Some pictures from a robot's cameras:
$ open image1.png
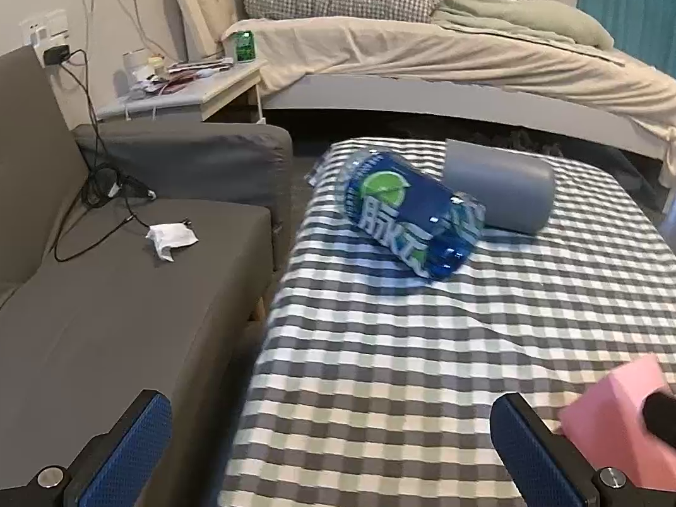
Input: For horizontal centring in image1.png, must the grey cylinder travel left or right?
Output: left
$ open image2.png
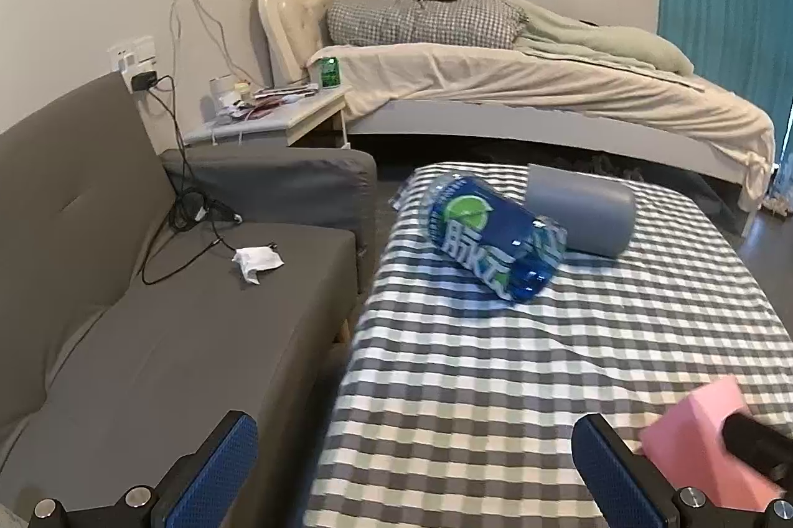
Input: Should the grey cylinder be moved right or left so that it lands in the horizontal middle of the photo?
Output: left
